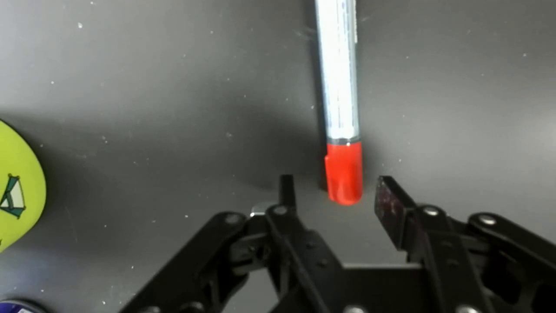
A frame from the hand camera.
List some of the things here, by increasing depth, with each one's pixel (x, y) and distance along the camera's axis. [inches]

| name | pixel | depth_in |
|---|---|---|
| red capped marker | [336, 25] | 5.9 |
| yellow-green round lid | [23, 187] | 6.4 |

